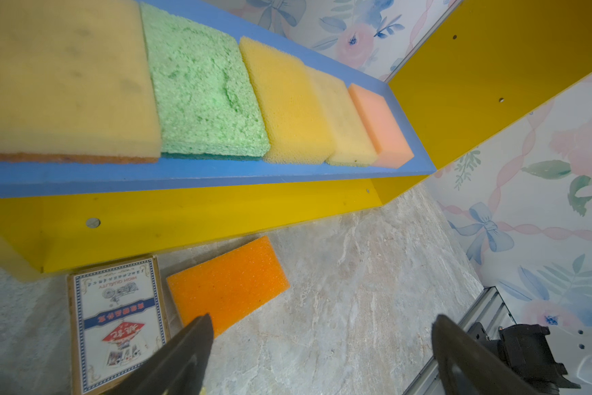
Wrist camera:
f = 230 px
1. In a right-to-left scan of the image, is the printed card box seen at [119, 323] met before or after the midpoint? Answer in JSON.
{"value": "after"}
2. First claim: the dull yellow sponge seen at [78, 109] is closer to the camera than the pale yellow sponge seen at [298, 128]. Second claim: the pale yellow sponge seen at [298, 128] is closer to the camera than the dull yellow sponge seen at [78, 109]. Which should be rejected, the second claim or the first claim? Answer in JSON.
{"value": "the second claim"}
3. If the orange sponge seen at [230, 285] and the dull yellow sponge seen at [78, 109] got mixed up and traded places, where would the dull yellow sponge seen at [78, 109] sit relative to the orange sponge seen at [230, 285] afterward, left or right? Answer in JSON.
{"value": "right"}
4. Trimming a strip off just one side edge, which side, left or right, would you crop to cut out the dull yellow sponge seen at [78, 109] but keep the orange sponge seen at [230, 285]? Answer in JSON.
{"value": "left"}
5. Starting from the middle of the photo, should the arm slide left or right to avoid the printed card box seen at [119, 323]? Answer in JSON.
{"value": "right"}
6. To get the pale yellow sponge seen at [298, 128] sharp after focusing on the dull yellow sponge seen at [78, 109], would the focus have to move closer in? Answer in JSON.
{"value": "no"}
